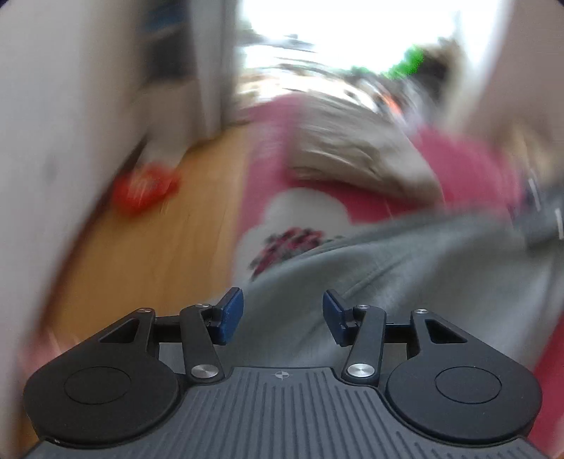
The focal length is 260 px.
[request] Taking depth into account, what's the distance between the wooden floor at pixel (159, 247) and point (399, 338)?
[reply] 888 mm
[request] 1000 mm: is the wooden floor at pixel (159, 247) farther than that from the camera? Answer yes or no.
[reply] no
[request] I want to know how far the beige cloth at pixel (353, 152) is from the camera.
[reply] 308 mm
